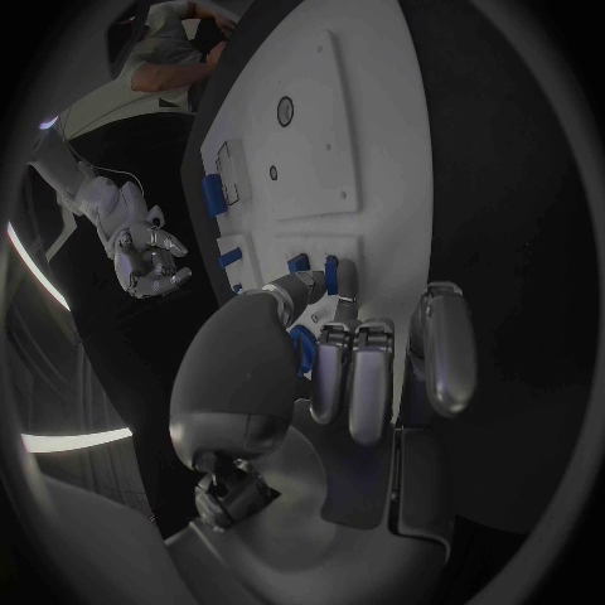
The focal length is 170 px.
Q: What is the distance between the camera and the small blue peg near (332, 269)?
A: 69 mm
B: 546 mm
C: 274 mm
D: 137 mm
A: D
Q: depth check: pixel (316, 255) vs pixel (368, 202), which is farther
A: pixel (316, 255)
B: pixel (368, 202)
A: A
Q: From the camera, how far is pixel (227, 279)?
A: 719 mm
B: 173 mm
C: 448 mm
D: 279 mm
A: C
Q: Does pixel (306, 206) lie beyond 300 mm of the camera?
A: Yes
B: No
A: B
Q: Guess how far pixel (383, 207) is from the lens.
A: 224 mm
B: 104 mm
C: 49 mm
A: B
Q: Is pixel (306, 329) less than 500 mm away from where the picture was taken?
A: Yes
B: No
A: A
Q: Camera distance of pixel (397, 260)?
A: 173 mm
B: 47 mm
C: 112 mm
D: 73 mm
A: C
